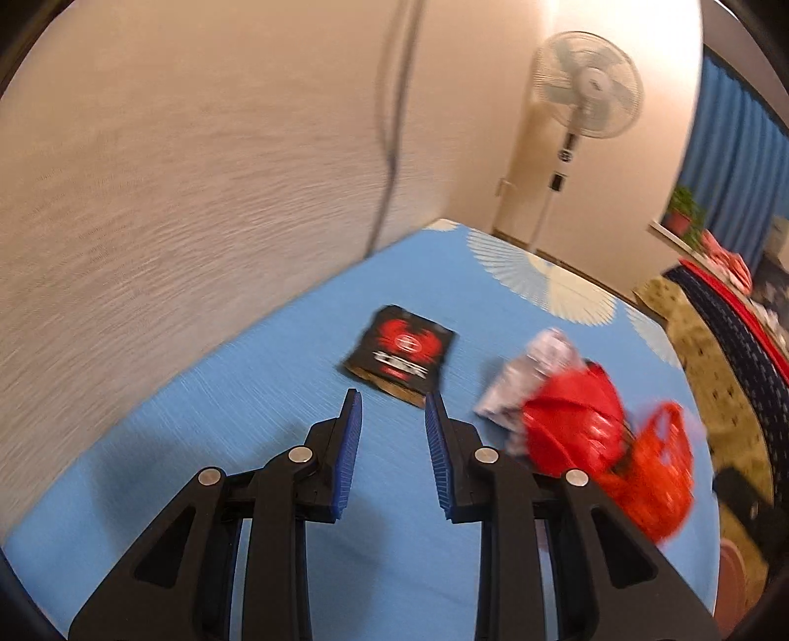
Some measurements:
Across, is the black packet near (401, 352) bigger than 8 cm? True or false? false
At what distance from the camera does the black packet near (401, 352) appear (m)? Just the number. 0.226
